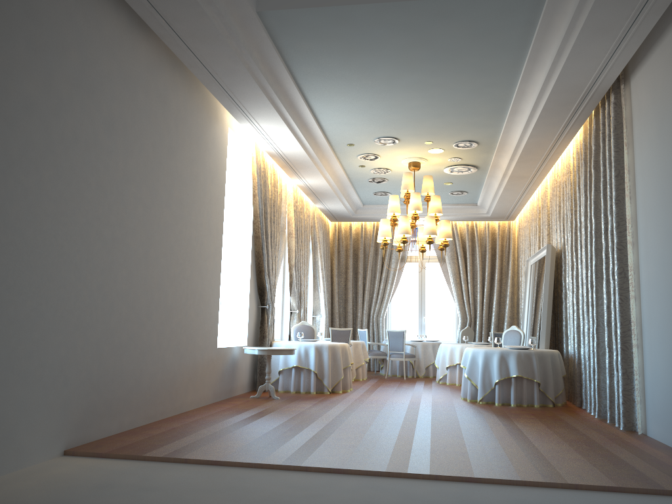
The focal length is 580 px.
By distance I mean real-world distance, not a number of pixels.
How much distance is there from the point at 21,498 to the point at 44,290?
5.33 ft

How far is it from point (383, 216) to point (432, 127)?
20.3 ft

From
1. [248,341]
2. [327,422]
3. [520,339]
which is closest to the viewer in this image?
[327,422]

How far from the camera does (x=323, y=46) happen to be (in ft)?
22.2

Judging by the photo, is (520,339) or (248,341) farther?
(520,339)

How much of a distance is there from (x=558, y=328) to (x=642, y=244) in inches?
161

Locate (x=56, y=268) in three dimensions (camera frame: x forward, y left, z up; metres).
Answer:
(4.79, 2.30, -0.13)

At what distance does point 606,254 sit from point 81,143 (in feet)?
20.5

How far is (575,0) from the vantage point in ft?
17.9

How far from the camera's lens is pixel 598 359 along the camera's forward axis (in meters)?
7.67

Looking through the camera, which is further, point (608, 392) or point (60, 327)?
point (608, 392)

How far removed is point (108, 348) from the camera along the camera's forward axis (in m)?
5.56

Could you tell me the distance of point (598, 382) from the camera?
301 inches

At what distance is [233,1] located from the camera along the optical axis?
5767mm

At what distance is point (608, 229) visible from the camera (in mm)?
7519

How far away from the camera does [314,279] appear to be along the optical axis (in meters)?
14.7

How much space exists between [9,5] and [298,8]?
8.95ft

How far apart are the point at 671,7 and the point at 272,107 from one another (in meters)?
4.76

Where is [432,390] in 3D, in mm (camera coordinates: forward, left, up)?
(10835, -1802, -2572)

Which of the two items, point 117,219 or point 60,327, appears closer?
point 60,327

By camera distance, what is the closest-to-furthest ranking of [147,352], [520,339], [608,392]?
1. [147,352]
2. [608,392]
3. [520,339]

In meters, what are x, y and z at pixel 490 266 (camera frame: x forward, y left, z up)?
(15.41, -4.09, -0.37)

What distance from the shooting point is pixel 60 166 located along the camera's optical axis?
4.84m
